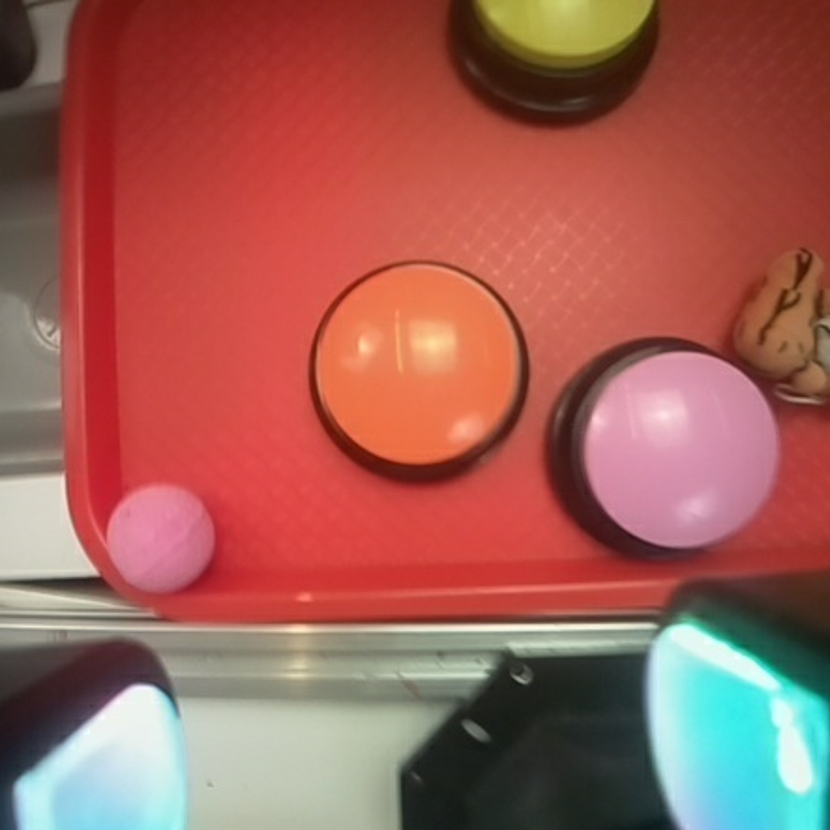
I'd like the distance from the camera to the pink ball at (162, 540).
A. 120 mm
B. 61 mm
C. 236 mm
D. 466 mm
C
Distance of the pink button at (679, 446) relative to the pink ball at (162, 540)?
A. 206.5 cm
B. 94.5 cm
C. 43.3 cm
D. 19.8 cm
D
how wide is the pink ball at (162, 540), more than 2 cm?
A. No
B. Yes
B
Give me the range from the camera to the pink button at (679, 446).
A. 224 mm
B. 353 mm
A
